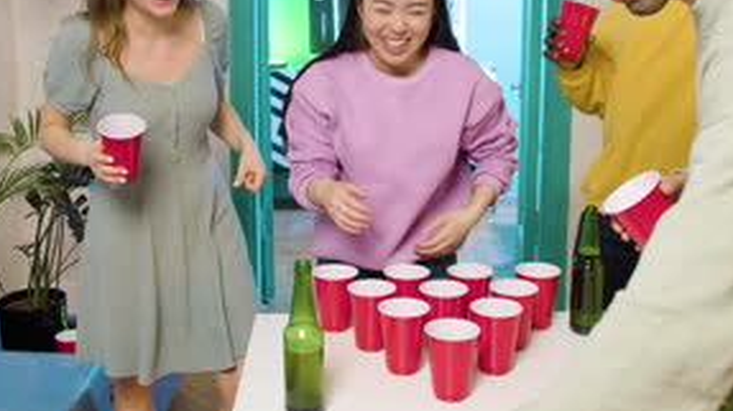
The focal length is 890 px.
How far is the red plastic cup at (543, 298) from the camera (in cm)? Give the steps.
Endpoints: (538, 261), (538, 330)
True size ~ 11.4 cm
Size in pixels = 330 - 261 = 69 px
Depth = focal length * true size / size in pixels = 890 * 11.4 / 69 = 147.0 cm
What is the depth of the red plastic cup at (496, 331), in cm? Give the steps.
Endpoints: (496, 297), (496, 376)
True size ~ 11.5 cm
Size in pixels = 376 - 297 = 79 px
Depth = focal length * true size / size in pixels = 890 * 11.5 / 79 = 129.6 cm
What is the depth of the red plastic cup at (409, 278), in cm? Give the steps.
Endpoints: (383, 275), (431, 275)
True size ~ 7.9 cm
Size in pixels = 431 - 383 = 48 px
Depth = focal length * true size / size in pixels = 890 * 7.9 / 48 = 146.5 cm
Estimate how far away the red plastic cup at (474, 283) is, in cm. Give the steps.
Endpoints: (448, 276), (493, 276)
True size ~ 7.6 cm
Size in pixels = 493 - 448 = 45 px
Depth = focal length * true size / size in pixels = 890 * 7.6 / 45 = 150.3 cm
